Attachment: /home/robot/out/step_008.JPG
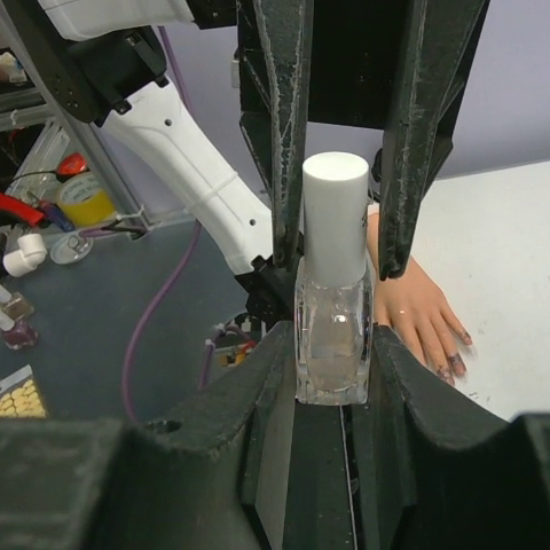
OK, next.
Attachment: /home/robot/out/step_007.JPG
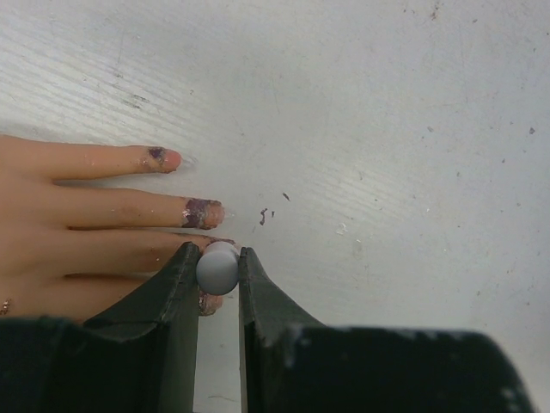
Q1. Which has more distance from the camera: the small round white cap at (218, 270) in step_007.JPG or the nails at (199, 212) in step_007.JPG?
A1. The nails.

